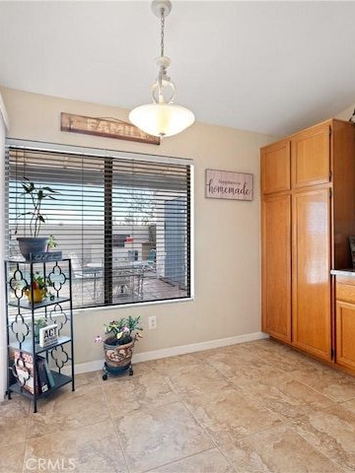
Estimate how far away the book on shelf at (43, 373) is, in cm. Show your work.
Edges: (40, 356), (45, 392)
Physical span ≈ 27.3 cm
Span in the image = √((45 − 40)² + (392 − 356)²) = 36 px
Focal length ≈ 290 px
Depth = focal length × physical span / span in the image = 290 × 27.3 / 36 = 219.9 cm
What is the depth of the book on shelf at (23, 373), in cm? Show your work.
Edges: (10, 346), (33, 394)
Physical span ≈ 39.8 cm
Span in the image = √((33 − 10)² + (394 − 346)²) = 53 px
Depth = focal length × physical span / span in the image = 290 × 39.8 / 53 = 217.8 cm
